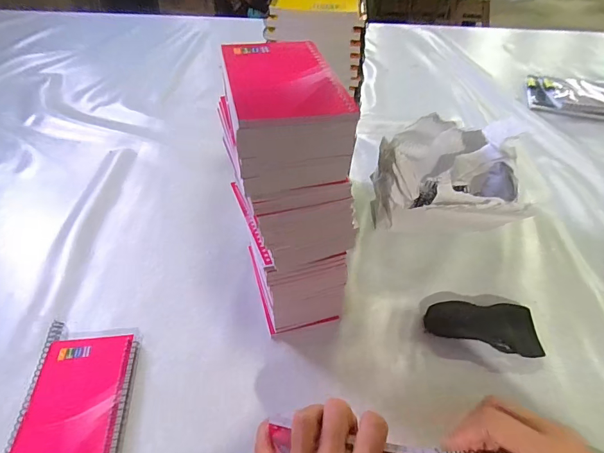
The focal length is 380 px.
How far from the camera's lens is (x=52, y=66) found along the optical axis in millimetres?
859

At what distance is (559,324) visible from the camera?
1.413ft

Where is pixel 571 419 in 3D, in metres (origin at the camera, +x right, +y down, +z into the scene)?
(0.261, 0.187, 0.366)

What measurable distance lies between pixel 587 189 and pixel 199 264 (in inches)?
24.05

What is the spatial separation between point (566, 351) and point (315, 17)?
431mm

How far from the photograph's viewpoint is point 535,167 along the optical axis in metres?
0.620

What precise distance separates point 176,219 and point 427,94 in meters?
0.615

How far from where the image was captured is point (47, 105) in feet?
2.430

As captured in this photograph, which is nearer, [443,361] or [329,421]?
[329,421]

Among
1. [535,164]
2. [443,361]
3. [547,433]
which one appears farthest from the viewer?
[535,164]

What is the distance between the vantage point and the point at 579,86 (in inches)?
30.89

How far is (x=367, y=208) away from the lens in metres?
0.570

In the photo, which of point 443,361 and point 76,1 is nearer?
point 443,361

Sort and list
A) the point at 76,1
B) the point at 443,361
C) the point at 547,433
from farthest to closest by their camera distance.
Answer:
the point at 76,1 > the point at 443,361 > the point at 547,433

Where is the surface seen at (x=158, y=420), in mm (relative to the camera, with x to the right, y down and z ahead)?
(-136, 184, 359)

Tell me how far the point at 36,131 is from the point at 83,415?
54.7cm

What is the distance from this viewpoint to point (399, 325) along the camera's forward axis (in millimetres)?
426

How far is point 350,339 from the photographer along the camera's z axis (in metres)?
0.416

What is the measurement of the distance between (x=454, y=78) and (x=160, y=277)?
2.577 feet

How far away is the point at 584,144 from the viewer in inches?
27.33

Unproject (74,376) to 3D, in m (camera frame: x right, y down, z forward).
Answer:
(-0.222, 0.147, 0.370)

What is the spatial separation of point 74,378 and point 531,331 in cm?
47.7

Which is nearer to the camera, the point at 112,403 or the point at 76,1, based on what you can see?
the point at 112,403
